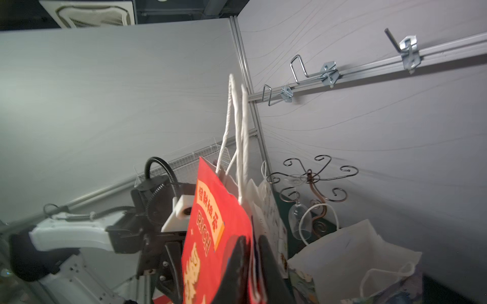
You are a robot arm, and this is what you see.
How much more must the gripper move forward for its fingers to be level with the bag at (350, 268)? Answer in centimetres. 17.2
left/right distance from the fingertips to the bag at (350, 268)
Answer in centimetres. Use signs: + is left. -22.7
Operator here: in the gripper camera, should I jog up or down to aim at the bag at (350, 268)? down
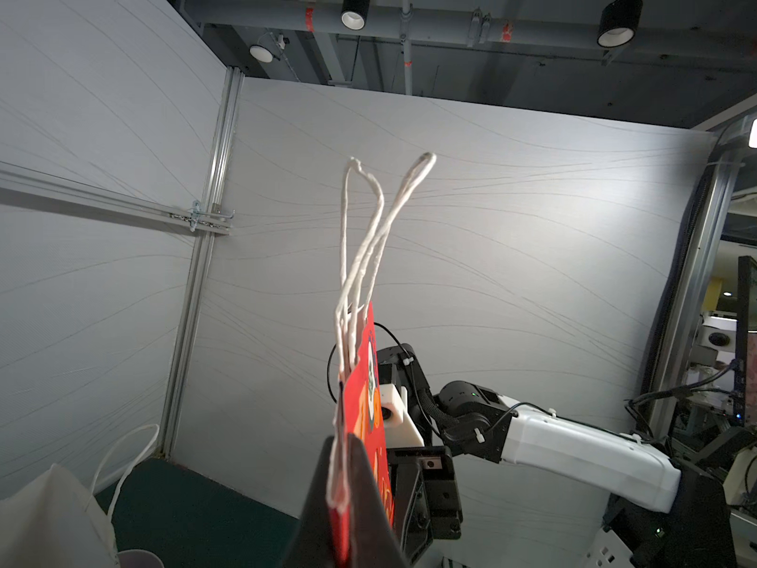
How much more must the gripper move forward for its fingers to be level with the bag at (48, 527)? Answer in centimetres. 12.6
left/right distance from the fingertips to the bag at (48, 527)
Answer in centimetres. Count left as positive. 31.3
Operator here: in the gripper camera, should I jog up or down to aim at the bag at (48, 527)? down
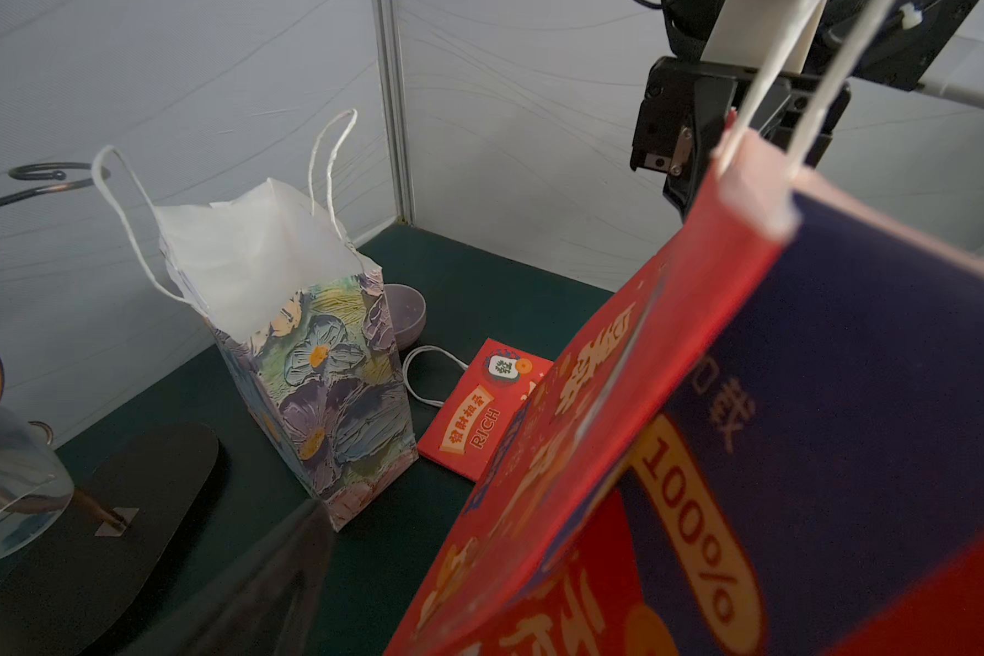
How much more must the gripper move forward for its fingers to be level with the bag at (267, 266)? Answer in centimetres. 30.7
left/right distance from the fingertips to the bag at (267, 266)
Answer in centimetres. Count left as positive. 25.4
